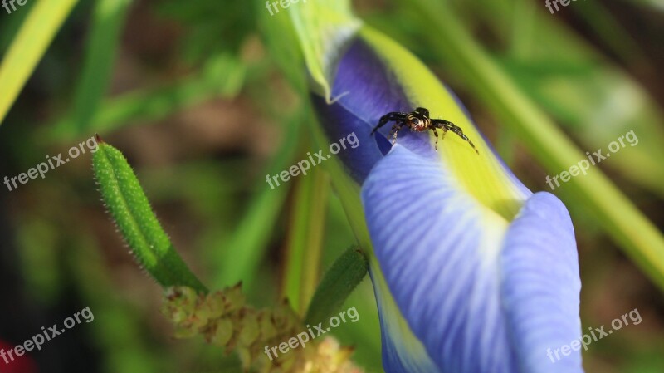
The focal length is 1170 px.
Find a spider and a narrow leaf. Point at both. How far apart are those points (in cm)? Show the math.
Spider: at (420, 125), depth ≈ 11.5 cm
Narrow leaf: at (139, 219), depth ≈ 12.2 cm
Offset across the image ≈ 3.0 cm
Depth offset = 12.2 - 11.5 = 0.7 cm
Straight-line distance = √(offset across the image² + depth offset²) = √(3.0² + 0.7²) = 3.1 cm
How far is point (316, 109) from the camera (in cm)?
12.8
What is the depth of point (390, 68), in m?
0.128
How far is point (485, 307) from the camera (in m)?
0.098
